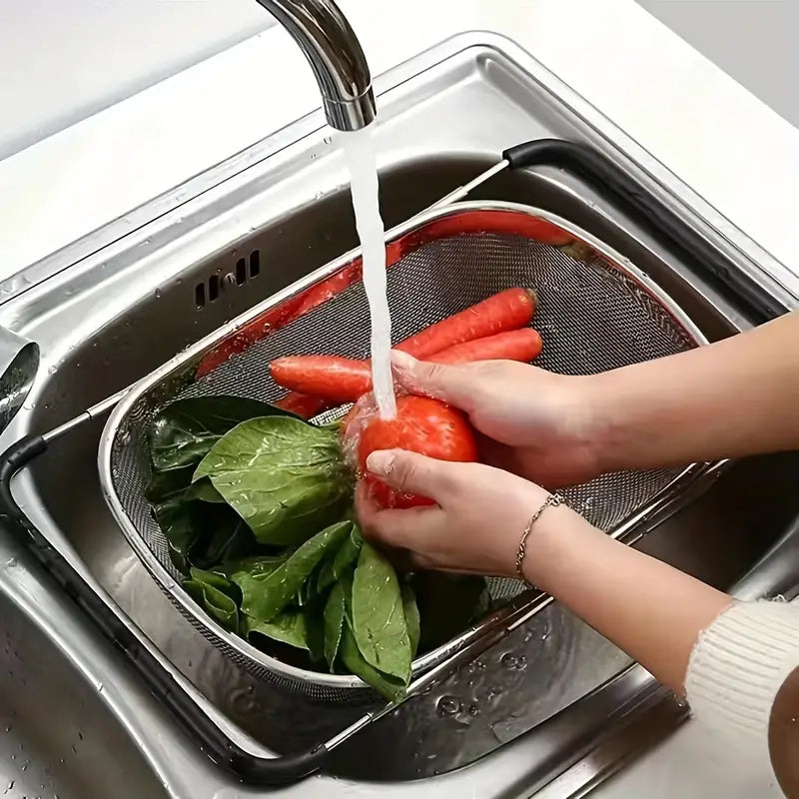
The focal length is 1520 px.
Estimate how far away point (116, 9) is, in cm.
101.4
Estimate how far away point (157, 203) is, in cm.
99.7
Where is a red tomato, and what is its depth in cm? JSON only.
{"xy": [415, 437], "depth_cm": 89.8}
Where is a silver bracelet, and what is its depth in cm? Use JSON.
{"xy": [528, 530], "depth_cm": 82.7}
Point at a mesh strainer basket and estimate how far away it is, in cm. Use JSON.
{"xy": [418, 297], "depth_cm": 105.3}
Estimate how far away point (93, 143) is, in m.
1.028
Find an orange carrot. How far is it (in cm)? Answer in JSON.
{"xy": [358, 374], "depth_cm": 98.2}
